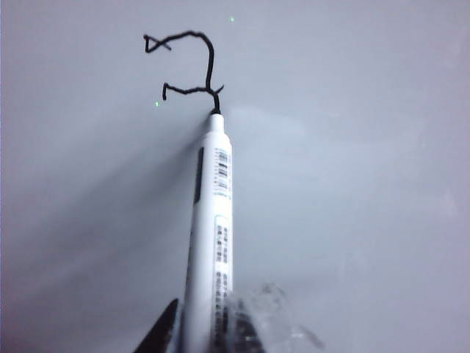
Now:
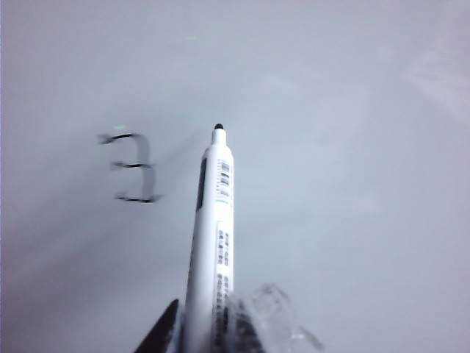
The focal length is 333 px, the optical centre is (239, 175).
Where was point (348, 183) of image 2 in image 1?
out of view
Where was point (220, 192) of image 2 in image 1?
moved
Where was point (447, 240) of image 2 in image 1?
out of view
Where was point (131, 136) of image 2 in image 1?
[192, 36]
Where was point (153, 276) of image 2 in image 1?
hidden
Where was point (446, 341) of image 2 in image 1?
out of view
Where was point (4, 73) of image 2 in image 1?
out of view
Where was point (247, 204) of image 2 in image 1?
[381, 161]
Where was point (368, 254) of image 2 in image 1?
out of view
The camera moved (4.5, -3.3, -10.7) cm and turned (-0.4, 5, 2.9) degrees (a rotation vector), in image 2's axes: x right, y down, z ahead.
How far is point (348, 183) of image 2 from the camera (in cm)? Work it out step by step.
In image 1: out of view, so can't triangulate
Depth by eye ≈ 23.9 cm
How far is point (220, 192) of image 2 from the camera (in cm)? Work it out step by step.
In image 1: it moved, so can't triangulate
Depth by eye ≈ 13.0 cm
